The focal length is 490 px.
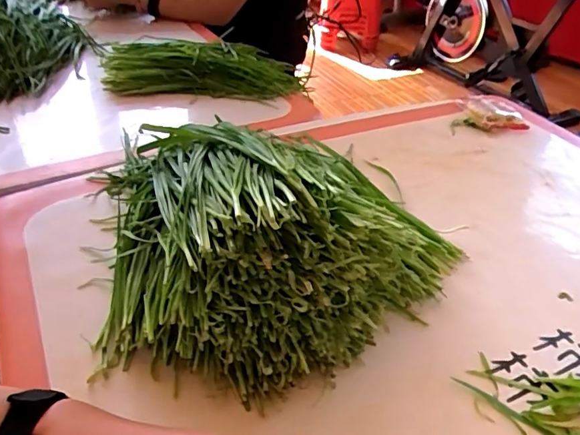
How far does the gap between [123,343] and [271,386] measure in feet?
0.40

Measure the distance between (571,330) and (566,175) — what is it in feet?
0.93

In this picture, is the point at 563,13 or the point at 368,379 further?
the point at 563,13

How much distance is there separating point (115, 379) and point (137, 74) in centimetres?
52.5

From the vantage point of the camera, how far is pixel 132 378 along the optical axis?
1.269ft

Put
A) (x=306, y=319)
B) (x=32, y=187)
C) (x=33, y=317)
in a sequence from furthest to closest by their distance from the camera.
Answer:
(x=32, y=187) > (x=33, y=317) > (x=306, y=319)

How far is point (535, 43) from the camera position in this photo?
2.32 metres

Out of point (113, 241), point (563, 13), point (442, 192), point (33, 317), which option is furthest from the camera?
point (563, 13)

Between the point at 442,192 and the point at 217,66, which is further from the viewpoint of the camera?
the point at 217,66

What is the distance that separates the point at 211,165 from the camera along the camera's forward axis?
16.56 inches

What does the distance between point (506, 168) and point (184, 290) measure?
0.49 m

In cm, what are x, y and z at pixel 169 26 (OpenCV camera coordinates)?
(-25.8, -41.0, 105.3)

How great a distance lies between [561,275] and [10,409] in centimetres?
49.9

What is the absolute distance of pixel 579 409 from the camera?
38.5cm

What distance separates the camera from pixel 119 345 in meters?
0.39

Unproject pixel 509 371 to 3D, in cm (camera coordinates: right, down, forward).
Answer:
(18.0, 12.7, 41.1)

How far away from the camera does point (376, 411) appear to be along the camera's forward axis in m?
0.38

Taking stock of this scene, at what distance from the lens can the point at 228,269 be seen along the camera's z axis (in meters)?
0.36

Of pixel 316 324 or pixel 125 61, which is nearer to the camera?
pixel 316 324

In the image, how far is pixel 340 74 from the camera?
2562 mm

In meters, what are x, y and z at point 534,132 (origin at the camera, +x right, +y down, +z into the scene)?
(0.365, -0.127, 0.750)

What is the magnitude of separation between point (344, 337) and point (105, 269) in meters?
0.24

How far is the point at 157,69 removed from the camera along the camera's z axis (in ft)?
2.53
